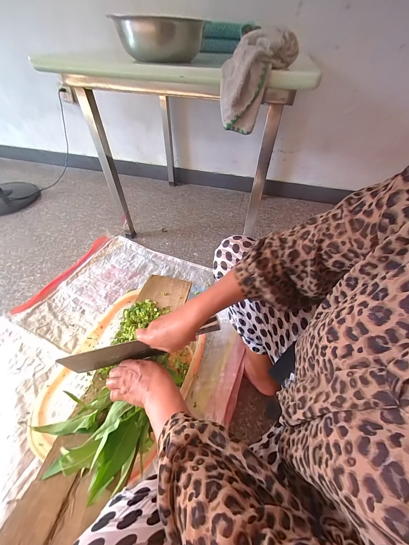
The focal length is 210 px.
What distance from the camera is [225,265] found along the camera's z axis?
0.47 meters

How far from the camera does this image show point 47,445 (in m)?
0.39

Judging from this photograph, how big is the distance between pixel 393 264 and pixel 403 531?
0.662 feet

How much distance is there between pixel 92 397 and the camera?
42.9 cm

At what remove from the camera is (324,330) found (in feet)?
0.80

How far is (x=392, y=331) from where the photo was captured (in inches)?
7.01

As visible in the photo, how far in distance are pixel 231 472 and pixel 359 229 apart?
12.05 inches

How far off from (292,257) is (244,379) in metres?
0.51

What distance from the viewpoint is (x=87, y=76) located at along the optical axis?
24.26 inches

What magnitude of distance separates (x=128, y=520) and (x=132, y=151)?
5.620 feet

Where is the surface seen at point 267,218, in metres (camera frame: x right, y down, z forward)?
(0.399, -0.339, 1.311)

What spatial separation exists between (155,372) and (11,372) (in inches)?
25.84

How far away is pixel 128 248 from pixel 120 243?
0.06 meters

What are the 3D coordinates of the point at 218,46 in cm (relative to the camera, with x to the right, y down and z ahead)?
(6.2, -98.4, 90.1)

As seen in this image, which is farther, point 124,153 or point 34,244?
point 124,153

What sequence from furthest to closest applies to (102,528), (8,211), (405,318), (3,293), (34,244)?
(8,211) → (34,244) → (3,293) → (102,528) → (405,318)

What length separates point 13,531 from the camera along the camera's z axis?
1.029ft

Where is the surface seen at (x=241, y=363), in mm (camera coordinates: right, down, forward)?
(114, 285, 646)

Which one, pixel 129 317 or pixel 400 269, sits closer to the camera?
pixel 400 269

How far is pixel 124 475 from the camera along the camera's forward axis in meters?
0.32

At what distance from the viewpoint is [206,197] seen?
57.89 inches

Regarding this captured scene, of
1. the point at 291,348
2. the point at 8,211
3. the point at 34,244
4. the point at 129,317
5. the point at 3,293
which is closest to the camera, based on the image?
the point at 291,348

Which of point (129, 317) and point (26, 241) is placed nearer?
point (129, 317)
